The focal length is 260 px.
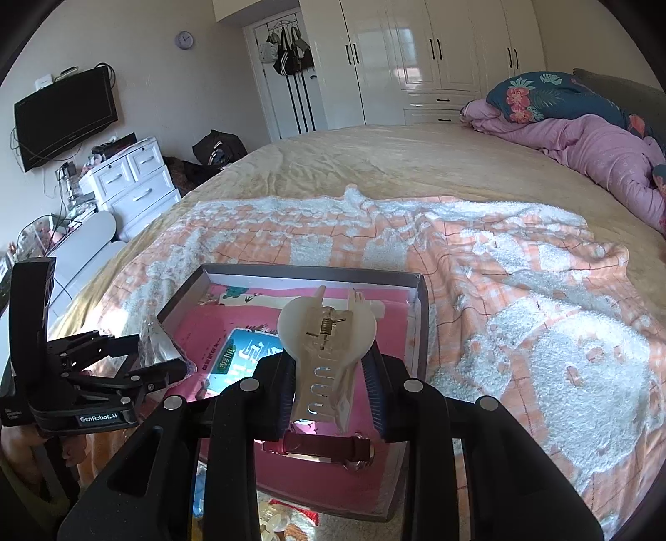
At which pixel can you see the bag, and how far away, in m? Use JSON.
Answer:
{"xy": [158, 346], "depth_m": 0.169}

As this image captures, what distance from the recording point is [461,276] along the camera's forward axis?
0.246 metres

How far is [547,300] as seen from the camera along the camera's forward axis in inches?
7.99

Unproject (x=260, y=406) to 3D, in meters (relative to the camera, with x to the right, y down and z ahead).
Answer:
(-0.022, 0.041, 0.069)

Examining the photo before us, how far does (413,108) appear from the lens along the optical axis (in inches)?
78.35

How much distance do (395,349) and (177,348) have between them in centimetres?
19.7

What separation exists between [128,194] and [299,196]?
1.275 meters

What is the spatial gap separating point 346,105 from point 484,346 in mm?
2607

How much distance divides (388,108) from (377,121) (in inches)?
6.82

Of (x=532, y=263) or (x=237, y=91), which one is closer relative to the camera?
(x=532, y=263)

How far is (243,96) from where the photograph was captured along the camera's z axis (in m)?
2.412

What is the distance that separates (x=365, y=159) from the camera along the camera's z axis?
0.749 m

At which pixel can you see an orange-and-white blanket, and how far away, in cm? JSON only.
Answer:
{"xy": [520, 312], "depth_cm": 21.7}

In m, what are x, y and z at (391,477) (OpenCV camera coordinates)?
(0.044, 0.150, 0.139)

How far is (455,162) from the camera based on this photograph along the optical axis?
2.100 ft

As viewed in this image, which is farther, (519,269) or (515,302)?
(519,269)

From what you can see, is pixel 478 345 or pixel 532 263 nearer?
pixel 478 345

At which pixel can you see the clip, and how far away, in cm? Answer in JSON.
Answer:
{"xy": [324, 374], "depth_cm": 9.1}

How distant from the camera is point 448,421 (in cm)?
5.7

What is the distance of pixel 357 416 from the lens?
0.185 metres
